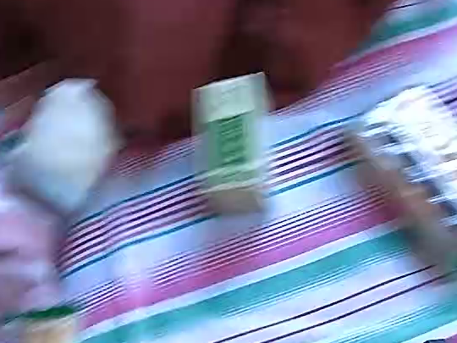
Input: If the snack bar gets towed away from the middle of the image, which side goes last, left or right?
Output: left
Input: Would you need to subtract from the snack bar's x-coordinate to reach the centre's x?
Output: yes
